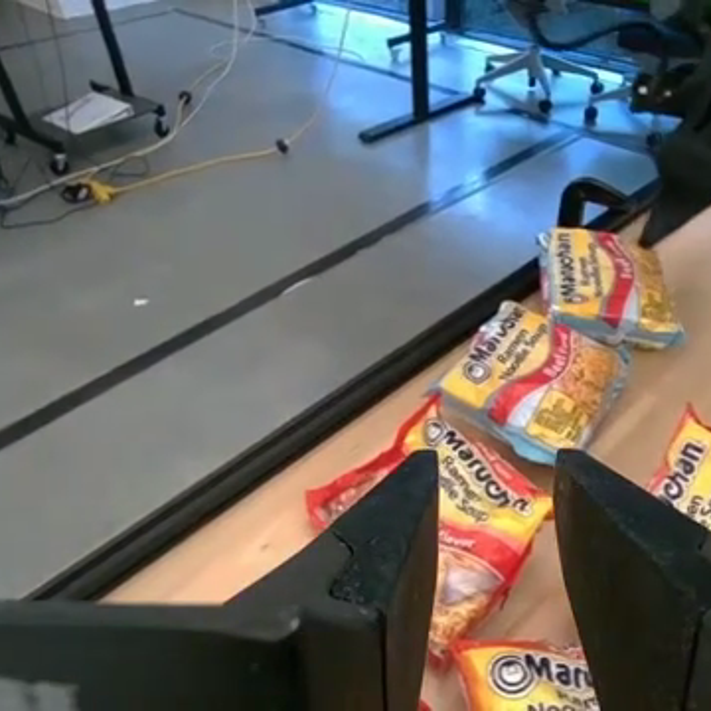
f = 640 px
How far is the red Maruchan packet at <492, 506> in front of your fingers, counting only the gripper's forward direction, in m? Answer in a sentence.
Projected onto the approach axis, the distance from the fingertips to the red Maruchan packet at <492, 506> comes to 0.226m.

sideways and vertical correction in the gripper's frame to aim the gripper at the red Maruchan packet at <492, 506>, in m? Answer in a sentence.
To center the red Maruchan packet at <492, 506> on the tool axis, the gripper moves 0.023m right and 0.151m down.

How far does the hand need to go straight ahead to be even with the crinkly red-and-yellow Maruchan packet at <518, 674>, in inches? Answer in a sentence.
The remaining forward travel before the fingers are even with the crinkly red-and-yellow Maruchan packet at <518, 674> is 5.4in.

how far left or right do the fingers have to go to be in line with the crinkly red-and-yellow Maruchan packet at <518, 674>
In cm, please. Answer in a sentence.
Laterally, the crinkly red-and-yellow Maruchan packet at <518, 674> lies away from the gripper tips by 2.9cm right.

